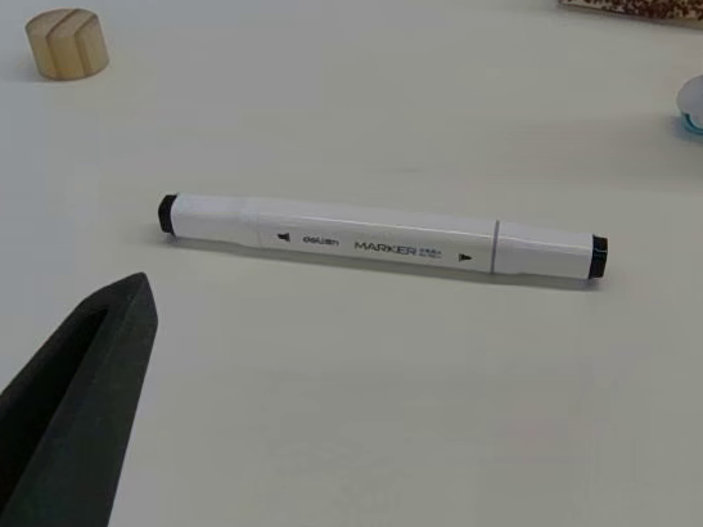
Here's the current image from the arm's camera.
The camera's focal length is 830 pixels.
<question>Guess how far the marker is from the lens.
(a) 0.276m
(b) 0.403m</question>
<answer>a</answer>
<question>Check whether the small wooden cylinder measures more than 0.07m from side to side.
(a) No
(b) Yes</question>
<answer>a</answer>
